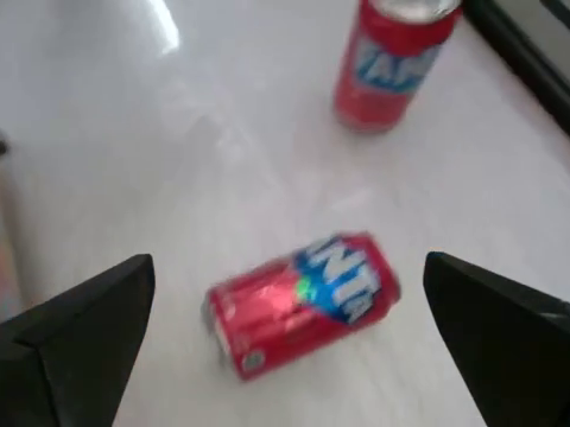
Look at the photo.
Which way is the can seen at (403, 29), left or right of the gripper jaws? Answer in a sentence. With the gripper as reference, the can seen at (403, 29) sits to the right.
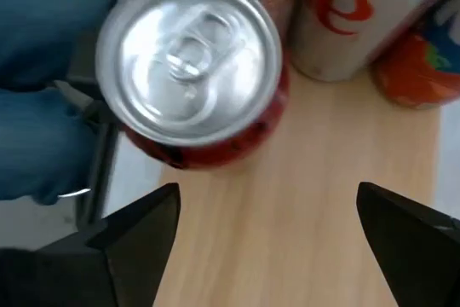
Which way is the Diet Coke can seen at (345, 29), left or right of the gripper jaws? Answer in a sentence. With the gripper as reference, the Diet Coke can seen at (345, 29) sits to the right.
